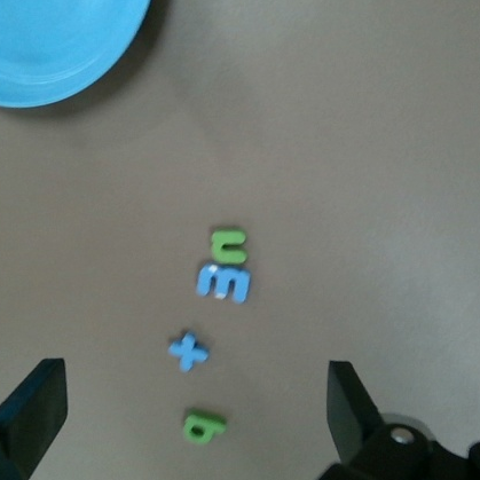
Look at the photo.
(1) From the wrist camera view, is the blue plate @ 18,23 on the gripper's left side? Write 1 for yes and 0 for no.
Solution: 1
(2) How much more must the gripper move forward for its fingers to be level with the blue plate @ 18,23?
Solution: approx. 6.2 inches
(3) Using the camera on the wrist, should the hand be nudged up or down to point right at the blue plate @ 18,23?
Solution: up
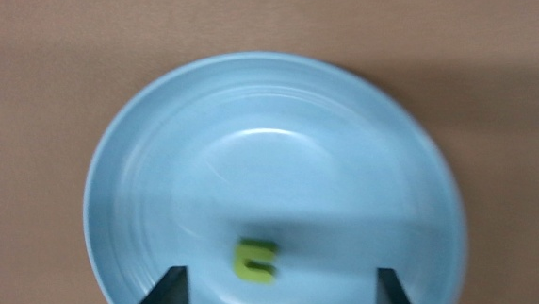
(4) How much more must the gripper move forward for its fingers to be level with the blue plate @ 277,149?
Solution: approx. 1.6 inches
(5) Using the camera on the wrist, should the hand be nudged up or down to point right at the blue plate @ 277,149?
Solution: up
